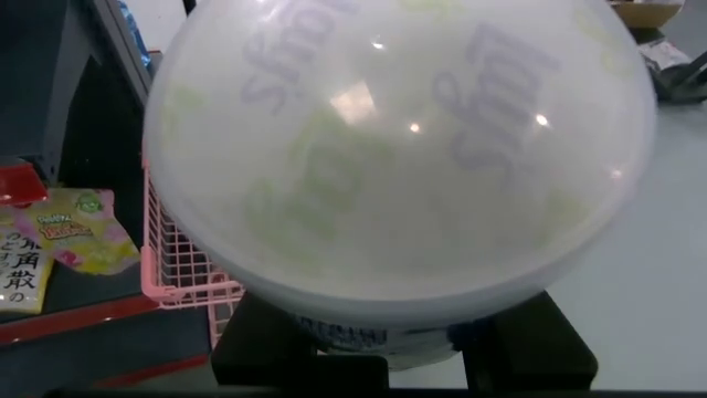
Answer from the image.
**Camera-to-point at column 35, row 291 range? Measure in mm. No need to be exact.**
643 millimeters

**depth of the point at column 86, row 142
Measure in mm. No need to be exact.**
701 millimeters

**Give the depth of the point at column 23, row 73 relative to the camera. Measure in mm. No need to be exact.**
391 millimeters

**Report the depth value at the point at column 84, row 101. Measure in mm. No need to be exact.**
620 millimeters

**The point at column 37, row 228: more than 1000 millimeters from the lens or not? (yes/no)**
no

